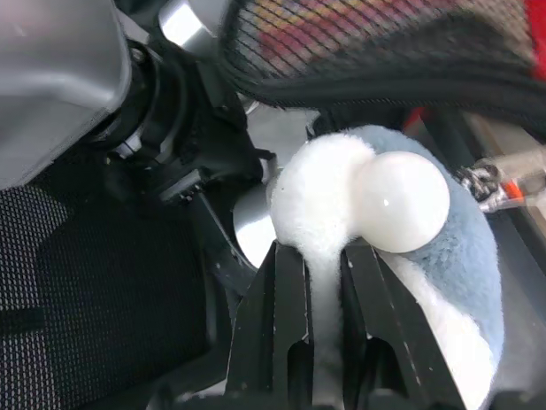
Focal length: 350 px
**The plush toy located at <445, 286> to the surface at <441, 236>, how far in centimetres?**
1.3cm.

**Find the depth of the surface at <16, 73>. Report lengths in centimetres.**
11.3cm.

**Does the surface at <299, 376> appear closer to the camera than the plush toy located at <445, 286> in this picture? (Y/N)**
Y.

